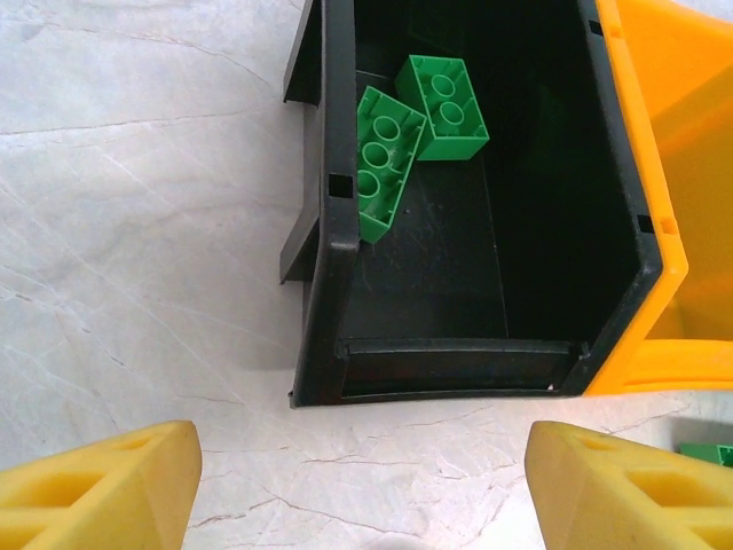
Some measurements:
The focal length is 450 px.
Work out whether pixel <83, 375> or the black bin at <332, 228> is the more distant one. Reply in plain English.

The more distant is pixel <83, 375>.

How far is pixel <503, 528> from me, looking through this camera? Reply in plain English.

Roughly 18.9 cm.

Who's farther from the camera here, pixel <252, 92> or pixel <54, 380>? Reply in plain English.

The farther one is pixel <252, 92>.

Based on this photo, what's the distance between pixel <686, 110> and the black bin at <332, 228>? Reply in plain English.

roughly 26.0 cm

